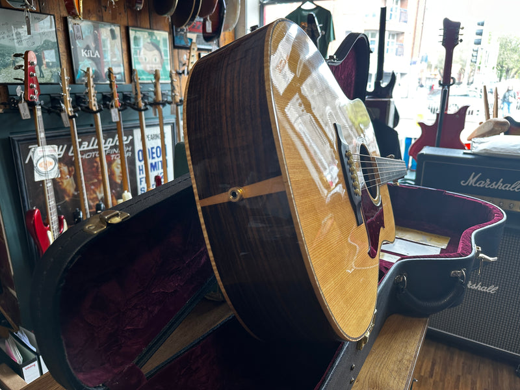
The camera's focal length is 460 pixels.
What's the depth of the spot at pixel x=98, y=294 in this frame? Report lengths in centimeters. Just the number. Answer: 70.6
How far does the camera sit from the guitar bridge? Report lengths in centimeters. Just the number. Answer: 81.8
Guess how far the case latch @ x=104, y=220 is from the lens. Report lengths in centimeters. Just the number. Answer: 66.0
